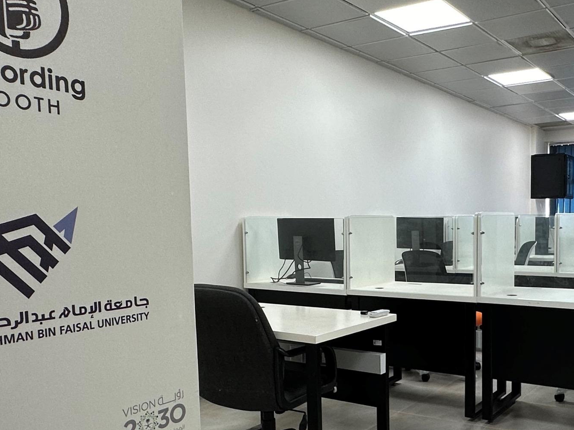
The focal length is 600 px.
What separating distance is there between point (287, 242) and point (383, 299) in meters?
0.95

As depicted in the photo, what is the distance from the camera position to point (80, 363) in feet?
4.93

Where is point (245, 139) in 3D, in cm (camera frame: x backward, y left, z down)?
(-523, 32, -62)

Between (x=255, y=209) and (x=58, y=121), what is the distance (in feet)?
12.4

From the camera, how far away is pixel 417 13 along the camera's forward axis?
16.9 feet

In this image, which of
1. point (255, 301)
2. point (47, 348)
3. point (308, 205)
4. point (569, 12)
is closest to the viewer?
point (47, 348)

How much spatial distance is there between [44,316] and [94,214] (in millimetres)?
267

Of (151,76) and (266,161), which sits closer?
(151,76)

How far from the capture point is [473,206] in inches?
341

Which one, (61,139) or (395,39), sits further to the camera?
(395,39)

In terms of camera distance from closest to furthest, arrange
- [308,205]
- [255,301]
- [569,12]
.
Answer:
1. [255,301]
2. [569,12]
3. [308,205]

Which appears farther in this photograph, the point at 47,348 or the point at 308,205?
the point at 308,205

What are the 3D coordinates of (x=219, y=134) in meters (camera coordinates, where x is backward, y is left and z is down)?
(-5.00, 0.51, -0.62)

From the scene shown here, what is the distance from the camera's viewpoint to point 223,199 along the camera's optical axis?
197 inches

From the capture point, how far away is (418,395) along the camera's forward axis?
13.7ft

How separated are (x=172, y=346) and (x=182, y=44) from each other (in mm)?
824

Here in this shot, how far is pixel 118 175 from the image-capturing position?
160 cm

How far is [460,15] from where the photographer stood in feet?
16.7

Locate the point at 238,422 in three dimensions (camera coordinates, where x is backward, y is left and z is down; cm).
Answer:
(-378, 30, 132)

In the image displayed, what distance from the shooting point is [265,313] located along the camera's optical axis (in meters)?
2.93

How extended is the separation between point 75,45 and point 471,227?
3324 mm

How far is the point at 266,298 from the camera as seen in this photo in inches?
194

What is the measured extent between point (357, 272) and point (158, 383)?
2724 mm
